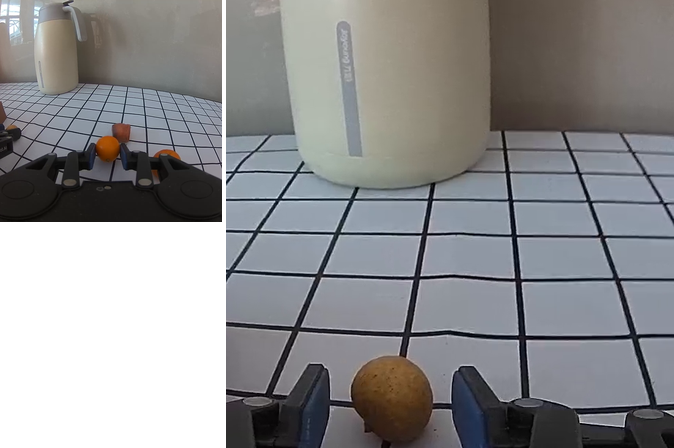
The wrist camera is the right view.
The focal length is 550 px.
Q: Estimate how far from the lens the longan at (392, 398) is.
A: Around 17 centimetres.
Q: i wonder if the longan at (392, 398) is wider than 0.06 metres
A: no
